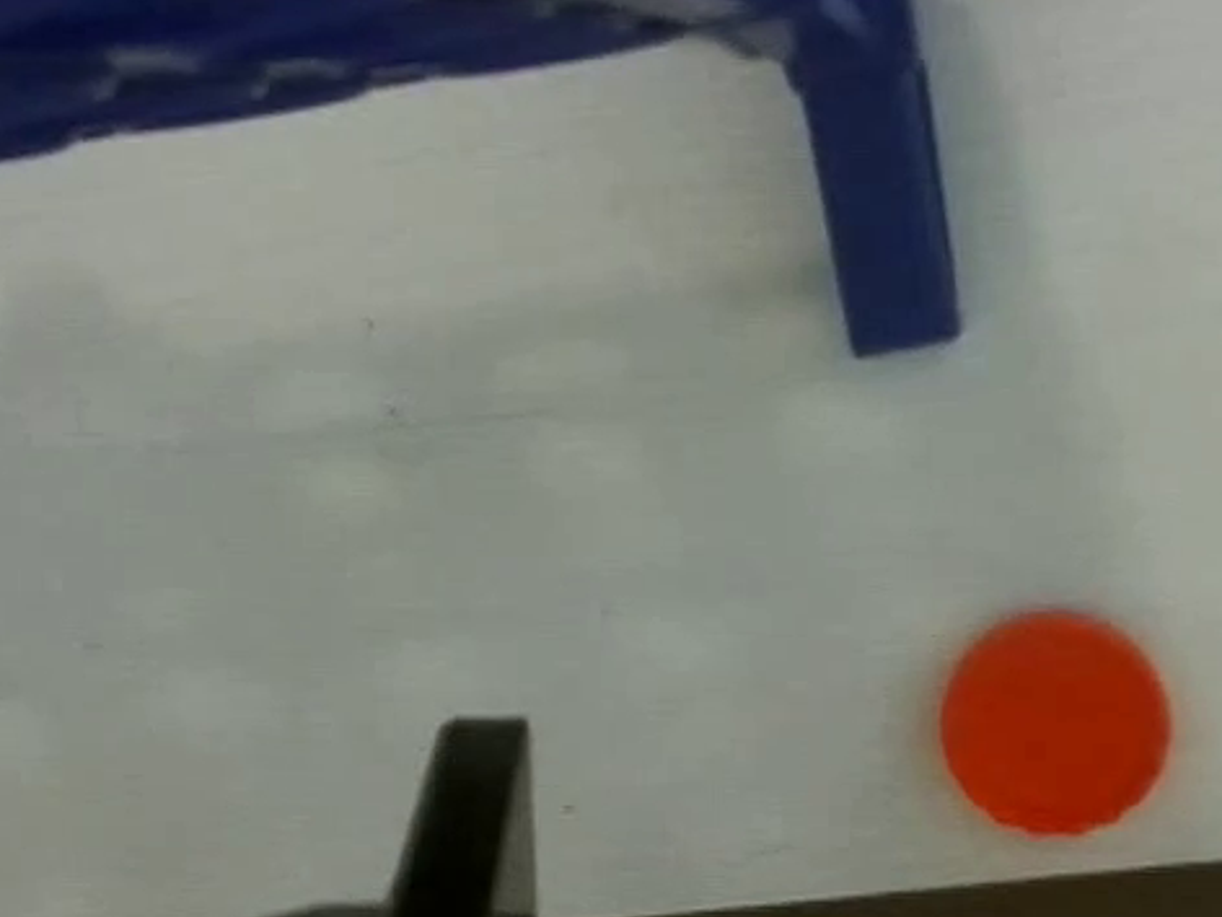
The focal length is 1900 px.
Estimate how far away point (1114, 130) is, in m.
0.252
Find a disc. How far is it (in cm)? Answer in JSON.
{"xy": [1060, 724], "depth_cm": 26.7}
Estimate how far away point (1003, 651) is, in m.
0.267
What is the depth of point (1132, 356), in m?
0.259
